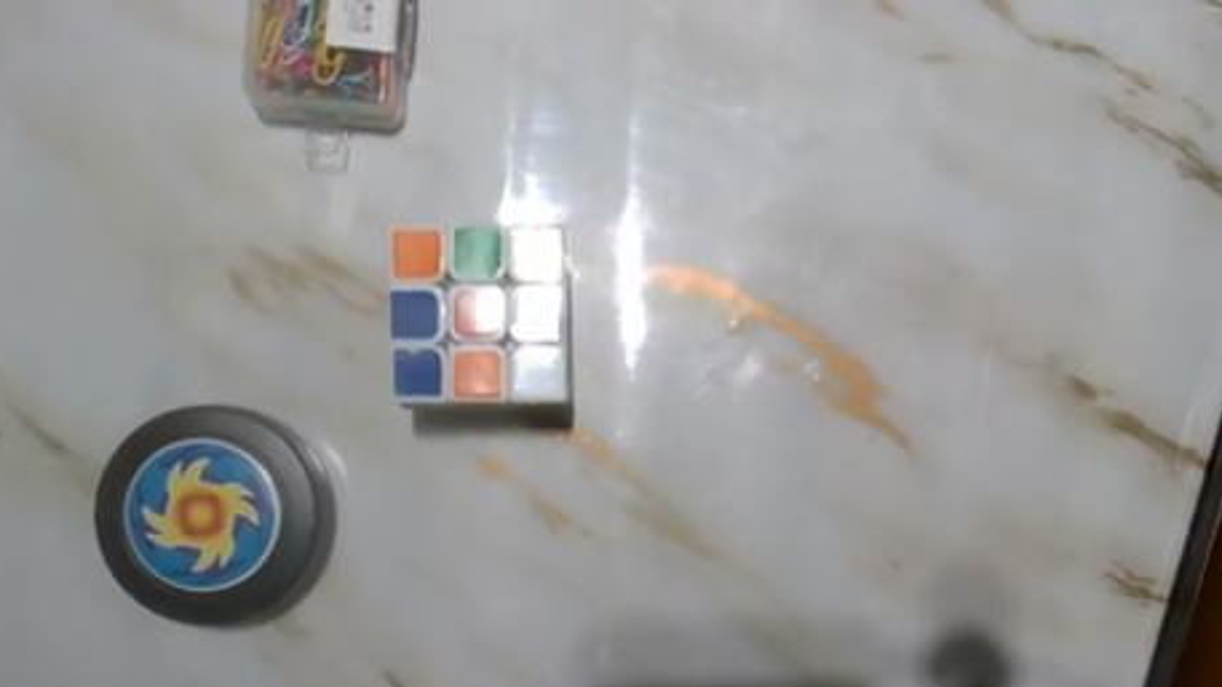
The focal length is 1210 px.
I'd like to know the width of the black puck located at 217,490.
3.0 inches
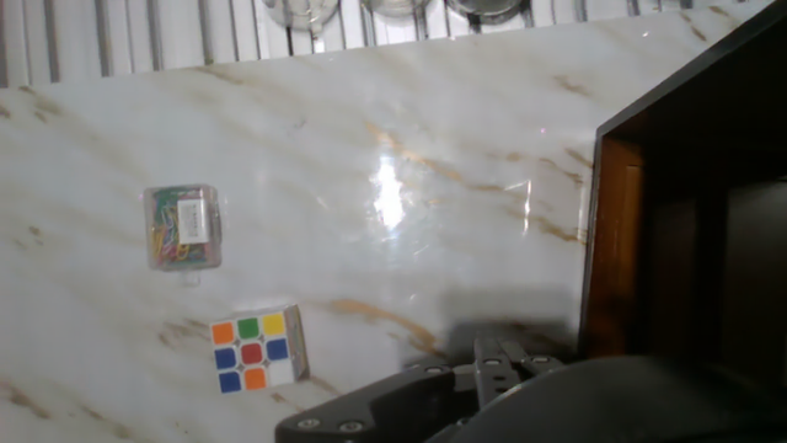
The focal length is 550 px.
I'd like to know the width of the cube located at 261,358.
2.7 inches
